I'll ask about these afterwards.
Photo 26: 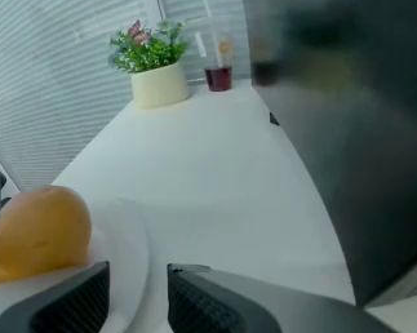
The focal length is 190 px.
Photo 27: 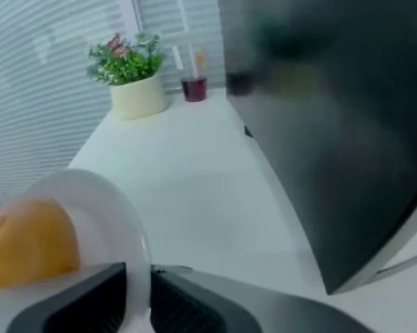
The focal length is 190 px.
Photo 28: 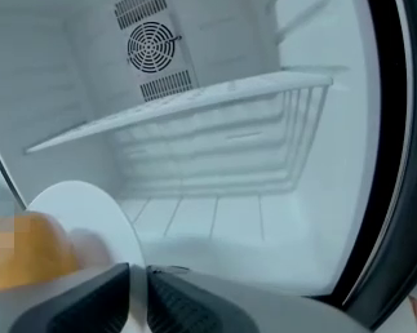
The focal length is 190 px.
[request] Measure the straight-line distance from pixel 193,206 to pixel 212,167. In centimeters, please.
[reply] Around 8.5 cm
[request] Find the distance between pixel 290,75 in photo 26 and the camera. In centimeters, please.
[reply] Around 16.5 cm
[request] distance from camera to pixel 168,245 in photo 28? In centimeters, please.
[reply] Around 24.1 cm
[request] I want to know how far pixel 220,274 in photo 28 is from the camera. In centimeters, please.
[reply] Around 20.0 cm
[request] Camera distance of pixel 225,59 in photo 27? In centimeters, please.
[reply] Around 32.0 cm
